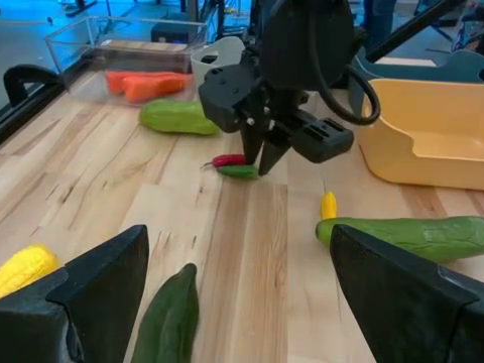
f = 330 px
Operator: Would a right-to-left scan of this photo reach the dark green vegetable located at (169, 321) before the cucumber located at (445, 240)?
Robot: No.
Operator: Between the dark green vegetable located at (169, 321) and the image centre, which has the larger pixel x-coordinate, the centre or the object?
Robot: The centre.
